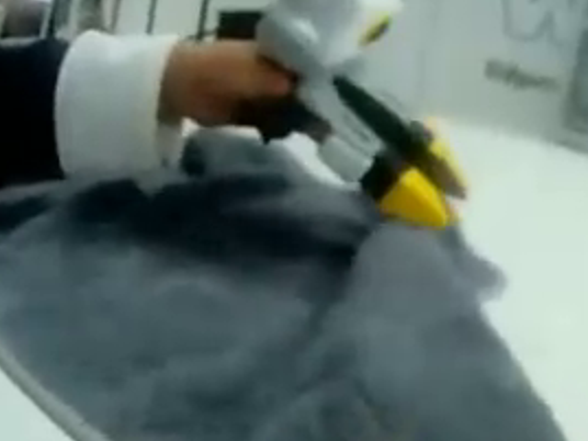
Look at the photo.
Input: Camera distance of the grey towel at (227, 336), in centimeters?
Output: Roughly 21.8 cm.
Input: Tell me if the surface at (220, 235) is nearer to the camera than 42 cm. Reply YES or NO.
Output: YES.
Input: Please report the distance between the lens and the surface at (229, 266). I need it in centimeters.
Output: Roughly 28.0 cm.
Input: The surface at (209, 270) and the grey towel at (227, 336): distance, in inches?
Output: Roughly 2.5 in.
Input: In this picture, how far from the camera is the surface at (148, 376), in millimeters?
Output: Roughly 191 mm.
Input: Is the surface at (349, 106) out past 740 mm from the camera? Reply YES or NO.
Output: NO.
